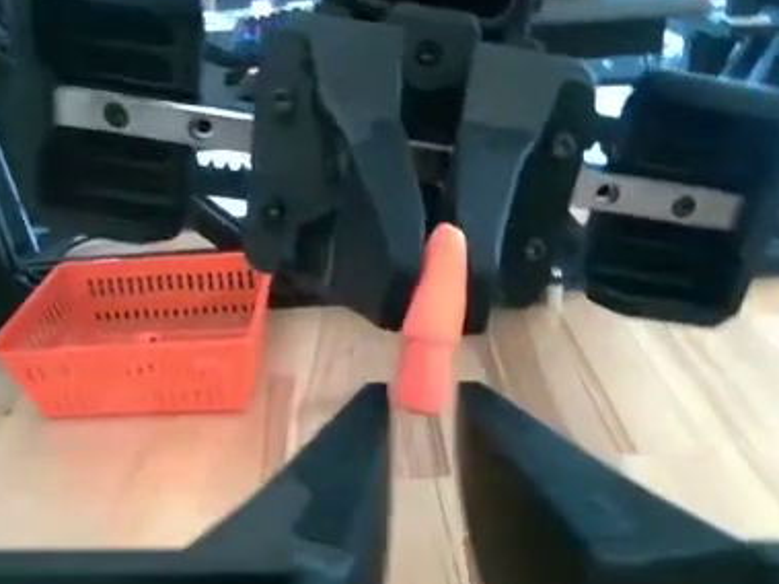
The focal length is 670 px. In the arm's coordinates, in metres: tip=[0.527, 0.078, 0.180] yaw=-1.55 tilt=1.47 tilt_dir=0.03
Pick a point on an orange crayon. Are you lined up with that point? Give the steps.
Orange crayon: at (430, 325)
Spot straight below the gripper: (431, 408)
Offset right in the picture ≈ 0.000 m
Offset up in the picture ≈ 0.010 m
Picture right, in the arm's axes = (cos(yaw), sin(yaw)) = (cos(-1.55), sin(-1.55)) = (0.021, -1.000)
Picture up, in the arm's axes = (-sin(yaw), cos(yaw)) = (1.000, 0.021)
Move = offset right × picture right + offset up × picture up = 0.000 × (0.021, -1.000) + 0.010 × (1.000, 0.021) = (0.010, 0.000) m
Goal = tip + move = (0.527, 0.078) + (0.010, 0.000) = (0.537, 0.078) m
Distance to move = √(0.010² + 0.000²) = 0.010 m
Lined up (within 0.02 m)? 0.010 < 0.02, so yes
